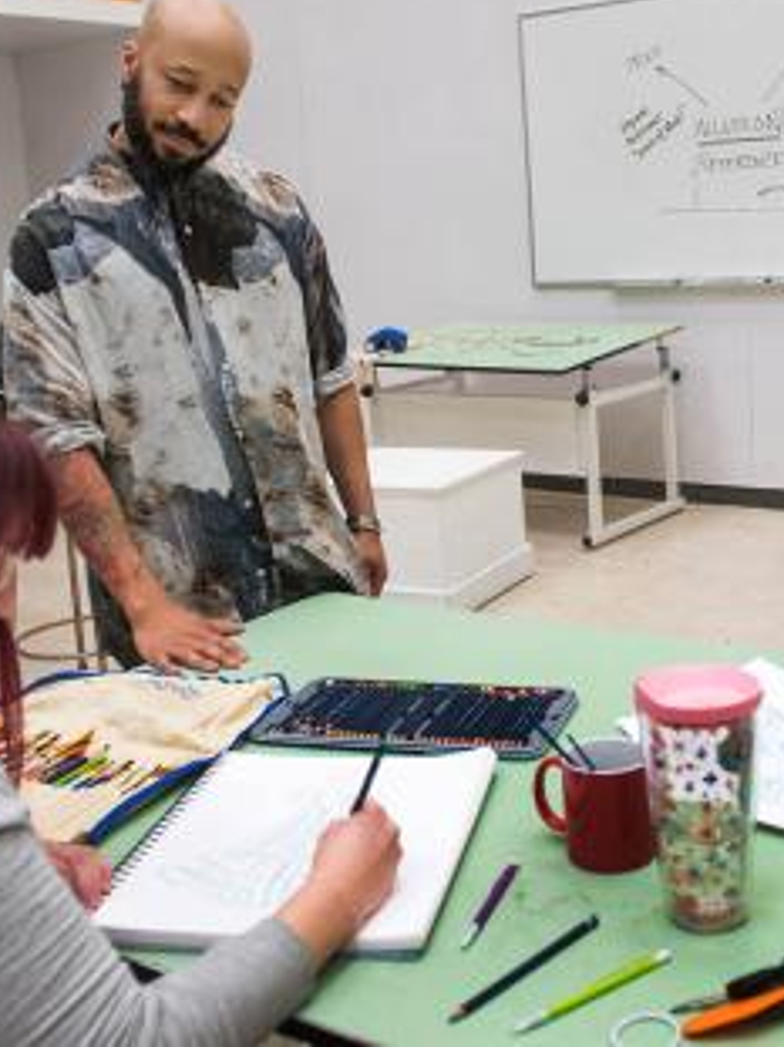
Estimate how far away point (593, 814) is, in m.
1.026
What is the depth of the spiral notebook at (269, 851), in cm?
107.1
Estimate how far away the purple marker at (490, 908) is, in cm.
98.5
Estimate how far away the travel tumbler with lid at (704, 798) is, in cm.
93.3
